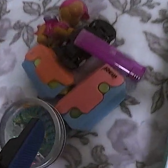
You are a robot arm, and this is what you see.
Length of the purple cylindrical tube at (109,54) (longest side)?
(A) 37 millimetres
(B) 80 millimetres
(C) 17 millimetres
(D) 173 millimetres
B
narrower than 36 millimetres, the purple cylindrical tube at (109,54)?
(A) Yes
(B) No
A
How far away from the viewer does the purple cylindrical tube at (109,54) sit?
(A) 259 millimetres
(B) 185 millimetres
B
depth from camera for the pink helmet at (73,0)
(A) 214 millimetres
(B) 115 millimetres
A
